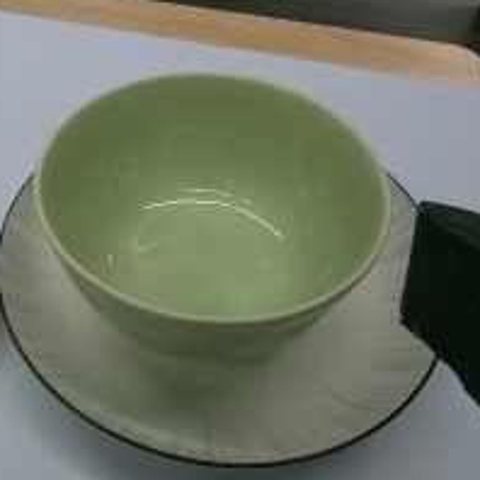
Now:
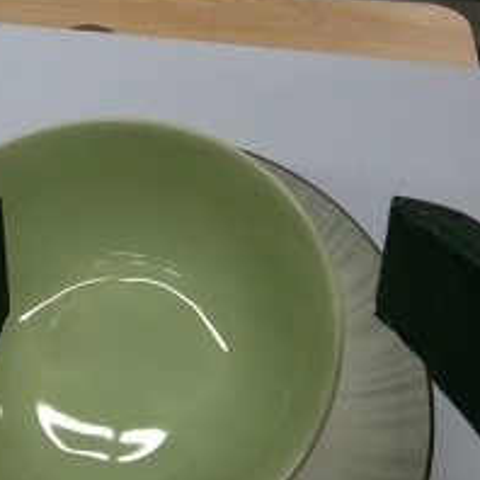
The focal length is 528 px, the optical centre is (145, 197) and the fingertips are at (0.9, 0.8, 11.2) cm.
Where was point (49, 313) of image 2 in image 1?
[143, 223]
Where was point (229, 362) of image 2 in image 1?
[292, 263]
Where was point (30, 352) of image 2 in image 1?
[126, 250]
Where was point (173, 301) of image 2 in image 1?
[246, 220]
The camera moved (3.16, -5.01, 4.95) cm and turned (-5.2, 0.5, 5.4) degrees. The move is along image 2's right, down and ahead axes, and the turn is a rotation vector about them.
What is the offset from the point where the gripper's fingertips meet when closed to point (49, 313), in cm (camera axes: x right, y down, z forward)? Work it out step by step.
Same point in image 1: (143, 223)
Lens distortion: small
With the camera's turn undone = (143, 223) rotated by (5.2, -0.5, -5.4) degrees = (139, 175)
Parallax in y = 175 − 313 = -138 px
Pixels from centre = 175 − 197 = -22 px
Depth = (focal length × move down − pixels from centre × move ahead) / parallax = (528 × (-5.01) − (-22) × 4.95) / (-138) = (-2645.28 − (-108.9)) / (-138) = -2536.38 / (-138) = 18.4 cm
Right of the camera = (x − centre x) × depth / focal length = (49 − 145) × 18.4 / 528 = -3.3 cm
Down from the camera = (y − centre y) × depth / focal length = (313 − 197) × 18.4 / 528 = 4.0 cm
From the fingertips = (right, down, depth) − fingertips = (-3.3, 4.0, 18.4) − (0.9, 0.8, 11.2) = (-4.2, 3.2, 7.2) cm
Would closing now pinch that exact spot? no
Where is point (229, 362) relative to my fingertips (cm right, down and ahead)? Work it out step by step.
Same point in image 1: (292, 263)
Lens distortion: small
With the camera's turn undone = (292, 263) rotated by (5.2, -0.5, -5.4) degrees = (289, 201)
Parallax in y = 201 − 362 = -161 px
Pixels from centre = 201 − 197 = 4 px
Depth = (focal length × move down − pixels from centre × move ahead) / parallax = (528 × (-5.01) − 4 × 4.95) / (-161) = (-2645.28 − 19.8) / (-161) = -2665.08 / (-161) = 16.6 cm
Right of the camera = (x − centre x) × depth / focal length = (229 − 145) × 16.6 / 528 = 2.6 cm
Down from the camera = (y − centre y) × depth / focal length = (362 − 197) × 16.6 / 528 = 5.2 cm
From the fingertips = (right, down, depth) − fingertips = (2.6, 5.2, 16.6) − (0.9, 0.8, 11.2) = (1.7, 4.4, 5.4) cm
Would closing now pinch that exact spot? no
